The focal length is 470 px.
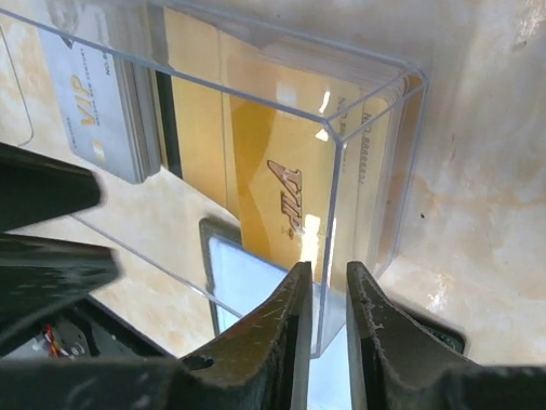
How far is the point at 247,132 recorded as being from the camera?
17.9cm

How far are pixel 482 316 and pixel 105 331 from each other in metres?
0.372

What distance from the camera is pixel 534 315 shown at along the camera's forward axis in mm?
172

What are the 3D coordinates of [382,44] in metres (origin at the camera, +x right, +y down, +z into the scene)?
(0.039, -0.057, 0.163)

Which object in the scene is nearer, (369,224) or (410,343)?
(410,343)

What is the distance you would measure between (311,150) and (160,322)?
28.1cm

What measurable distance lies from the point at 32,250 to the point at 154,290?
9.82 inches

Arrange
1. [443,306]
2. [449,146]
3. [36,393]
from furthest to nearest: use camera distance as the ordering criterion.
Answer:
[443,306] → [449,146] → [36,393]

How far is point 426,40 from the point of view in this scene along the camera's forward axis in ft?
0.497

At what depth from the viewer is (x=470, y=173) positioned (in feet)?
0.534

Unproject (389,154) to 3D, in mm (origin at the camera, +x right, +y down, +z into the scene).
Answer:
(42, -18, 164)

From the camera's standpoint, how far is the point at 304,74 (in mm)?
153

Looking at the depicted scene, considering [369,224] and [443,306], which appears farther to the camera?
[443,306]

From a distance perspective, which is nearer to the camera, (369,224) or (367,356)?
(367,356)

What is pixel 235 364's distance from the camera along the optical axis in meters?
0.074

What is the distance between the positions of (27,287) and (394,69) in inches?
5.05

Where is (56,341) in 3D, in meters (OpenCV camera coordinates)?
(-0.235, 0.151, 0.553)

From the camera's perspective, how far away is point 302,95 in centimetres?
15.4

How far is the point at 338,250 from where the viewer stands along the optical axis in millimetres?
176

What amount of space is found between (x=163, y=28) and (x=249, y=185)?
0.264ft

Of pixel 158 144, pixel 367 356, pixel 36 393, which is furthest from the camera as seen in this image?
pixel 158 144

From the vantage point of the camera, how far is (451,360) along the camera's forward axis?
7.2 cm

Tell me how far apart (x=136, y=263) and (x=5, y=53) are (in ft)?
0.546
